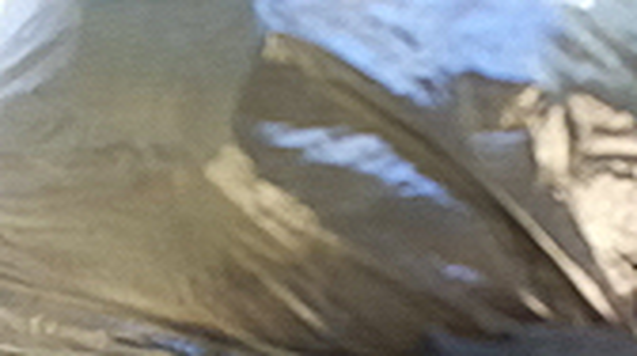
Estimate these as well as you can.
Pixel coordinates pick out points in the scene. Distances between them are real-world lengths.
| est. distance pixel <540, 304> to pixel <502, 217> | 7.9cm. |
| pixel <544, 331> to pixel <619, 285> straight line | 7.7cm. |
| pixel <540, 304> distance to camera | 27.3cm. |
